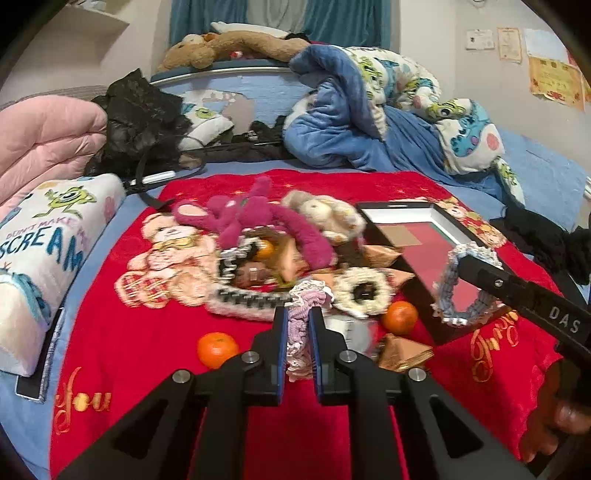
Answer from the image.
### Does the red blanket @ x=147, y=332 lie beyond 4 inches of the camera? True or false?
true

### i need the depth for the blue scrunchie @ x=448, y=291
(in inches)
5.8 inches

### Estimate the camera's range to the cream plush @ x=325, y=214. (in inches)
13.7 inches

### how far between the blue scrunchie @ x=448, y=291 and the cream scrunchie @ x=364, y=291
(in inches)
4.0 inches

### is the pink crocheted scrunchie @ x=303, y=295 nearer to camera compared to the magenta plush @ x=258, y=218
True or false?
true

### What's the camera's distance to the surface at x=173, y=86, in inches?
34.1 inches

